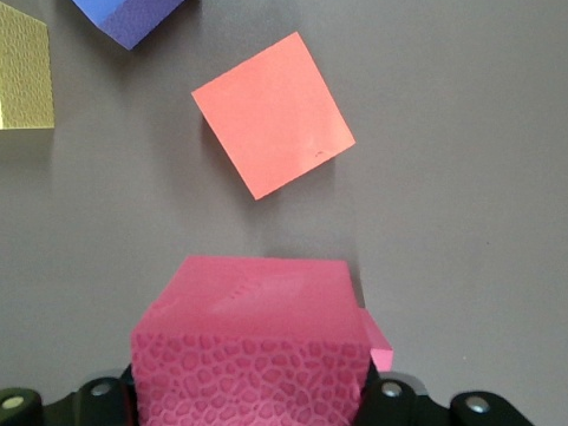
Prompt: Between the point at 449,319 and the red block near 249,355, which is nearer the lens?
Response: red block near 249,355

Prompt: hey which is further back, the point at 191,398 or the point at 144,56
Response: point at 144,56

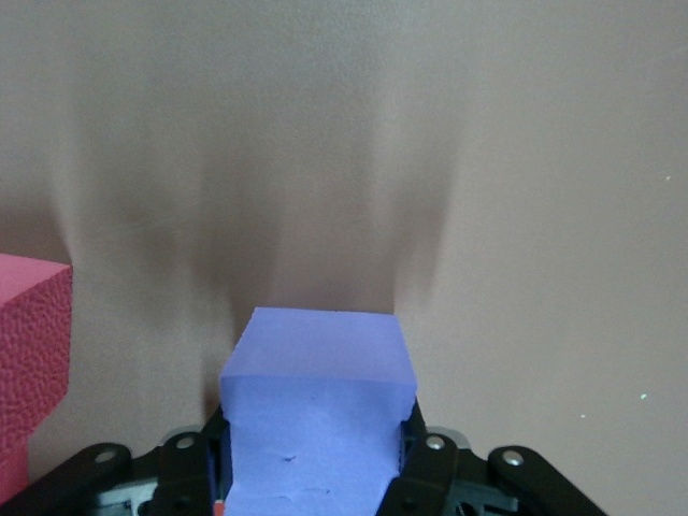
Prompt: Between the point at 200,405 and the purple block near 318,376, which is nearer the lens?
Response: purple block near 318,376

